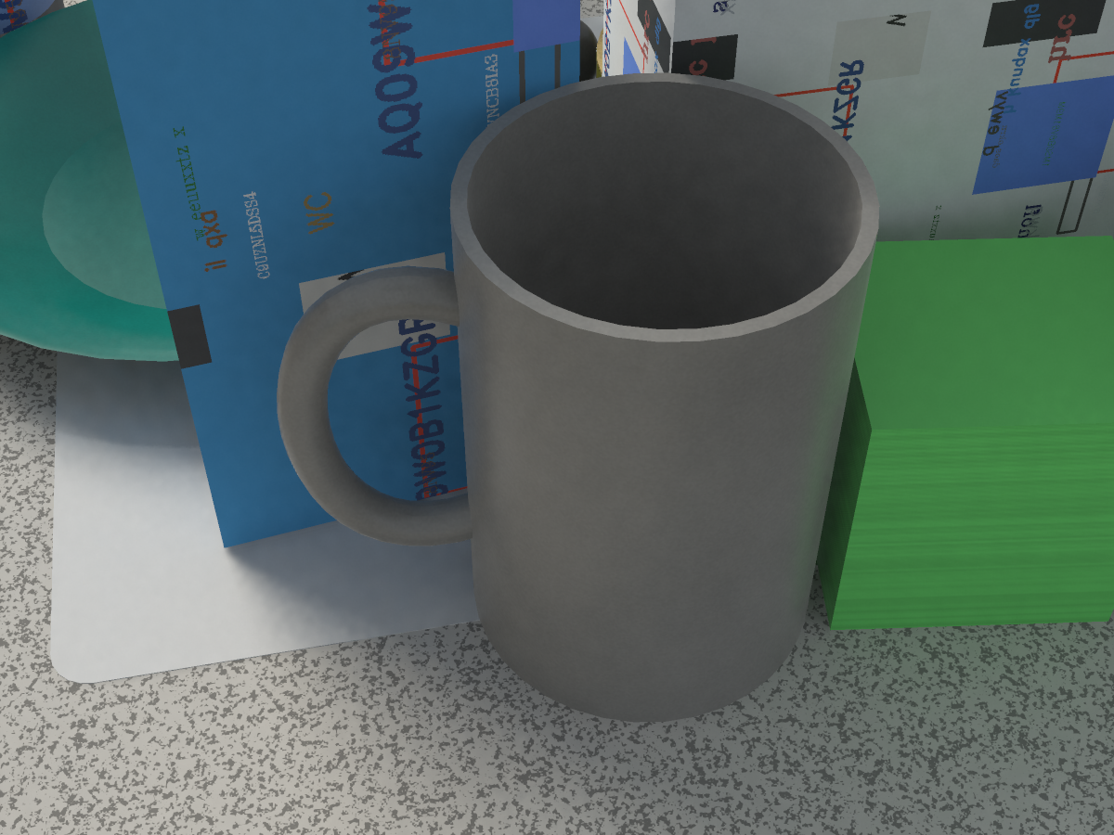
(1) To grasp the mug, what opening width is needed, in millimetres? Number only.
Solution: 105
